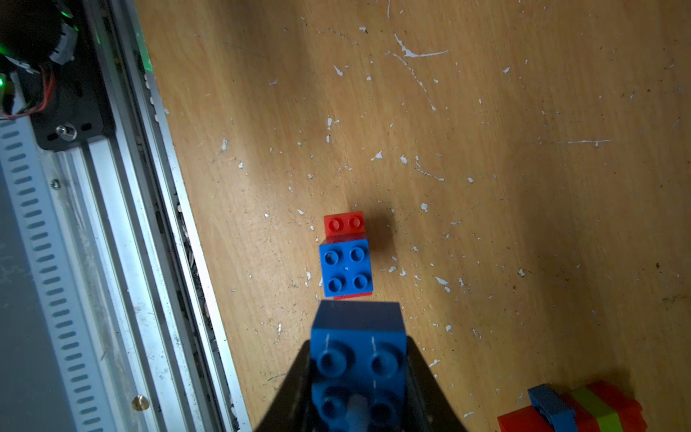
Relative to the camera, is the point at column 184, row 157 nearer than the point at column 339, row 259? Return a boolean.
False
For this image, determine the depth of the point at column 124, row 134. Use m. A rough figure will do.
It's about 0.25 m away.
How far into the scene is the point at column 551, row 189, counting from the camera (m)? A rough figure will do.
Depth: 0.24 m.
Depth reading at the point at column 601, row 110 (m)? A rough figure will do.
I'd say 0.24 m.
In this picture, how far from the camera is the point at column 166, row 88 (m)? A rough figure will do.
It's 0.25 m away.
the camera and the point at column 132, row 283 more than 0.14 m apart? Return a boolean.
True
Give an estimate of the distance between the point at column 601, row 110 and the point at column 551, row 189. Use m. A rough figure will do.
They're about 0.09 m apart.
